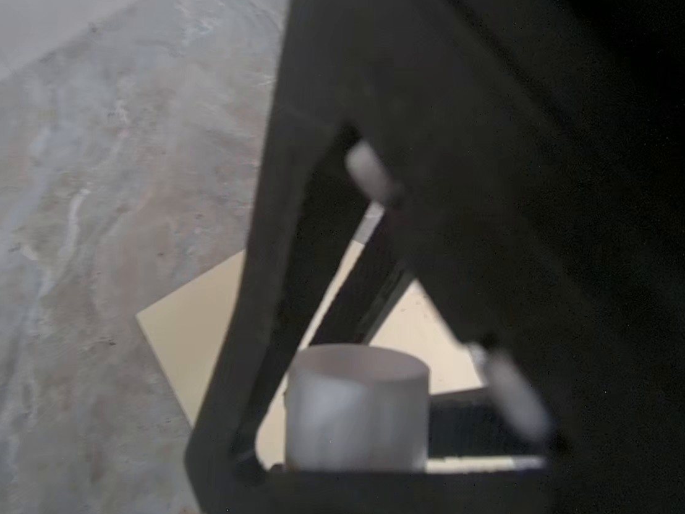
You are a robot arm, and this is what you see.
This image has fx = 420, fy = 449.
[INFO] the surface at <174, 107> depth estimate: 36.5 cm
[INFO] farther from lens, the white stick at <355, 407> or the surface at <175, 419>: the surface at <175, 419>
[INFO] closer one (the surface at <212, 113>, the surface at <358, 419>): the surface at <358, 419>
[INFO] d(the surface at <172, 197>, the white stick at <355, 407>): 29.7 cm
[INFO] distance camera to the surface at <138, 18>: 42.4 cm
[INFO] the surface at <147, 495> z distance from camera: 23.0 cm
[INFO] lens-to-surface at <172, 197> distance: 32.0 cm
